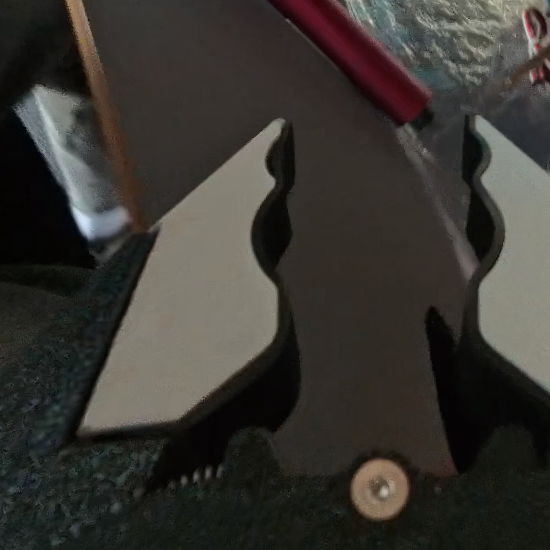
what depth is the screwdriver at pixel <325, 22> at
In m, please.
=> 0.183 meters
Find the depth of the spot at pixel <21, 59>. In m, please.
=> 0.419 meters
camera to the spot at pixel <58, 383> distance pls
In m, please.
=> 0.079 meters
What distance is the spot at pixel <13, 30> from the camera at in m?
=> 0.404 meters
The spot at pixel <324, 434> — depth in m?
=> 0.175 meters
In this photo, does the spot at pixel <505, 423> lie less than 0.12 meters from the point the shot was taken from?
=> Yes
